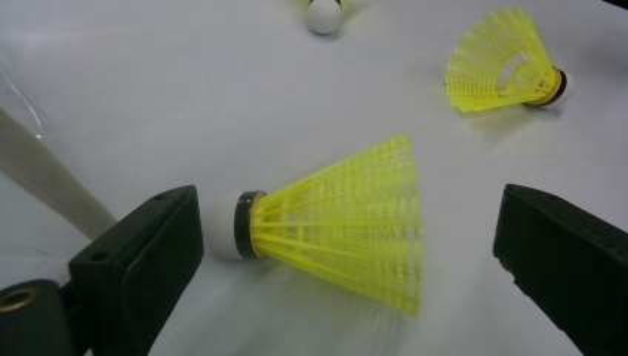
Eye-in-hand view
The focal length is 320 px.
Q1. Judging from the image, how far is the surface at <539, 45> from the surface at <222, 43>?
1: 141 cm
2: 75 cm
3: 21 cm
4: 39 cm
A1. 3

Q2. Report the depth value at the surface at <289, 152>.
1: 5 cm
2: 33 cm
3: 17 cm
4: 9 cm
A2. 3

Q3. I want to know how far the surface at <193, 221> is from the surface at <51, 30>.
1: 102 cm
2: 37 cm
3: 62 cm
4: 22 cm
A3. 4

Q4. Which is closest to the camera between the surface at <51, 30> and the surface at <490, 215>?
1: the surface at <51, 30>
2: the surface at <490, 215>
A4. 2

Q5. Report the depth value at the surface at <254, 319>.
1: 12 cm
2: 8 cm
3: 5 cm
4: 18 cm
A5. 1

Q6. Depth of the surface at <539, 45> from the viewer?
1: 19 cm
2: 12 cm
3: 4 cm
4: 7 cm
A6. 1

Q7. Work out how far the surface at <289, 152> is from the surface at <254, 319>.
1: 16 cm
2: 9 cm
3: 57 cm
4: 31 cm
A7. 2

